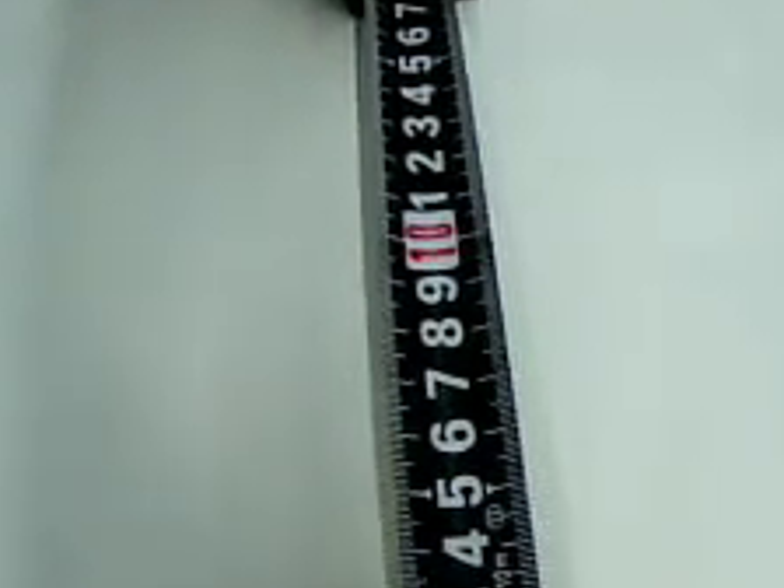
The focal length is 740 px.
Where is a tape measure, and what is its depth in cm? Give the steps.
Position in the image: (467, 572)
Endpoints: (387, 392), (509, 376)
Size in pixels = sqrt((509 - 387)^2 + (392 - 376)^2) = 123 px
True size ≈ 2.2 cm
Distance = focal length * true size / size in pixels = 740 * 2.2 / 123 = 13.2 cm
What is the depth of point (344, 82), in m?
0.174
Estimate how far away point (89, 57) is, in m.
0.186
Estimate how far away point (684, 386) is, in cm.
14.6
